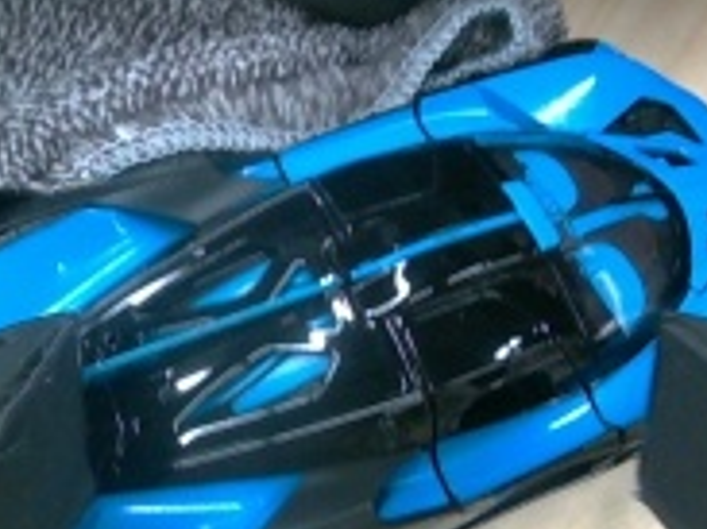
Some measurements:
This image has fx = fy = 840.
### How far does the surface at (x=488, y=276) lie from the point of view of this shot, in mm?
Approx. 118 millimeters.

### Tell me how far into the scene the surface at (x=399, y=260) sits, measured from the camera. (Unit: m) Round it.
Approx. 0.12 meters.

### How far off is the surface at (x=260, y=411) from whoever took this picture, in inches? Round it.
Approx. 4 inches.

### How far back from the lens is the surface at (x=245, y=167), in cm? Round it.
Approx. 12 centimeters.

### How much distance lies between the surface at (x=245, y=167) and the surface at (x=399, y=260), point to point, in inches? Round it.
Approx. 1 inch.

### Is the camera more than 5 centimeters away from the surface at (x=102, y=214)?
Yes.

